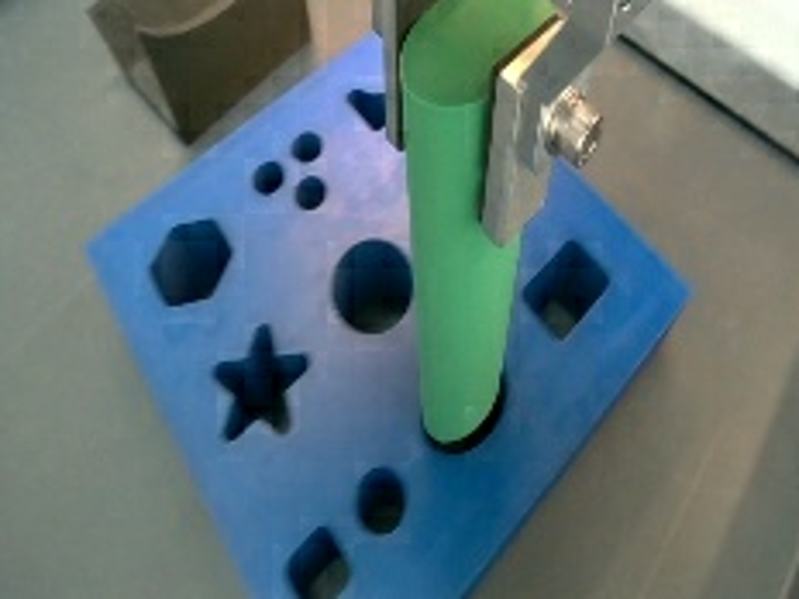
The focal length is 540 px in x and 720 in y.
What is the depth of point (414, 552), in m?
0.23
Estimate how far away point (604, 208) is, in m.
0.30
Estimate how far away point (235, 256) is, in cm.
28.5
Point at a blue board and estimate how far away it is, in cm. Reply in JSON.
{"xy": [353, 538], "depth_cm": 22.7}
